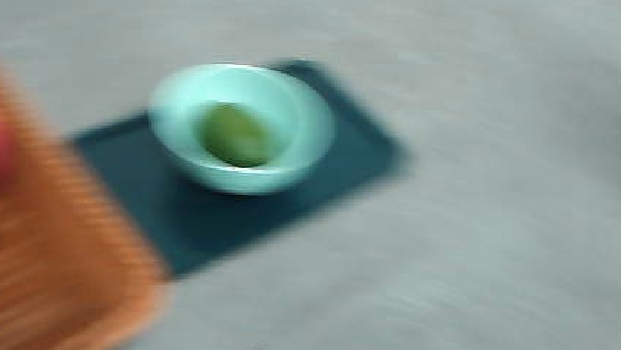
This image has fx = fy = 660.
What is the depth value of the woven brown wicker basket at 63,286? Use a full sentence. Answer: The woven brown wicker basket at 63,286 sits 45.0 centimetres from the camera.
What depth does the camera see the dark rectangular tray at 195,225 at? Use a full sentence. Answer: Seen from the camera, the dark rectangular tray at 195,225 lies at a depth of 50.4 centimetres.
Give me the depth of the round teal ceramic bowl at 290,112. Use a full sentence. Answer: The round teal ceramic bowl at 290,112 lies at roughly 52.3 centimetres from the camera.
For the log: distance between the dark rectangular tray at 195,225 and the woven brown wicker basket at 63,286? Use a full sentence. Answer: The straight-line distance between the dark rectangular tray at 195,225 and the woven brown wicker basket at 63,286 is 10.9 centimetres.
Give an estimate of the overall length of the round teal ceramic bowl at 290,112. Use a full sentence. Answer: A ruler laid along the round teal ceramic bowl at 290,112 would read about 16.0 centimetres.
